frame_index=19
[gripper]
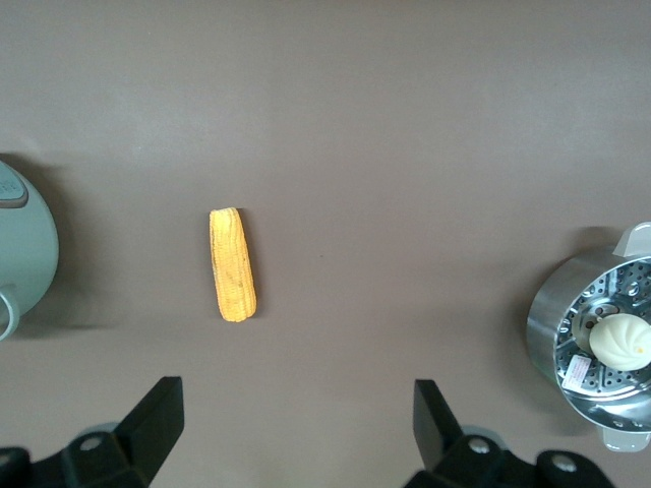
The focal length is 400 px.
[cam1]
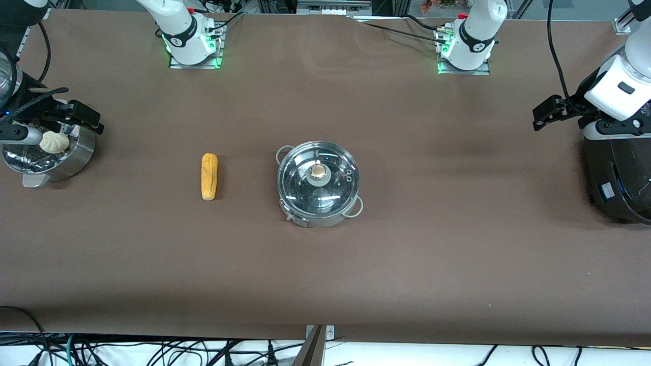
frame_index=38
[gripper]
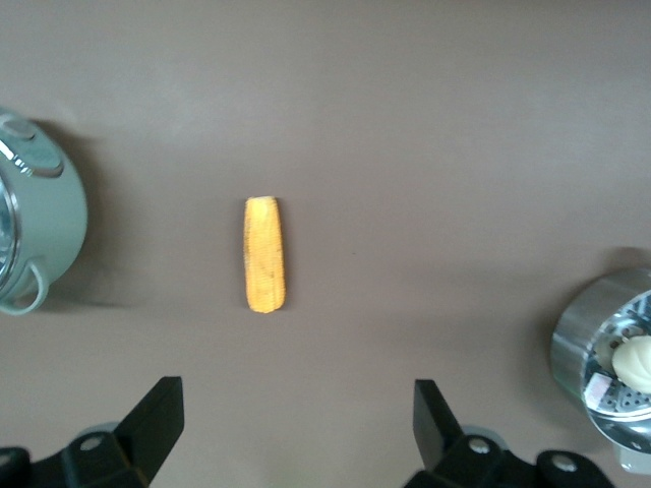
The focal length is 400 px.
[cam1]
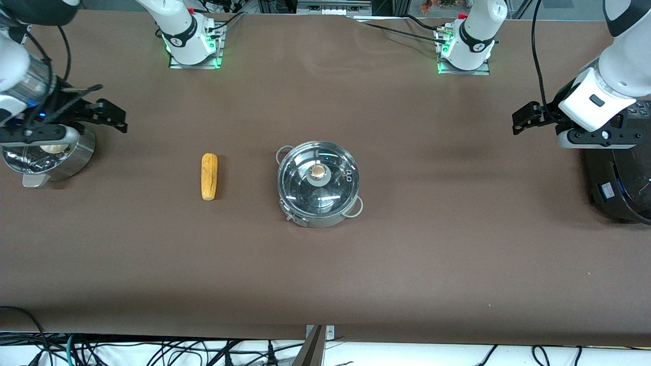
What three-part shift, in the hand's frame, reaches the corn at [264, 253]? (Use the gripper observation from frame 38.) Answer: 0.068 metres left, 0.009 metres up, 0.351 metres forward
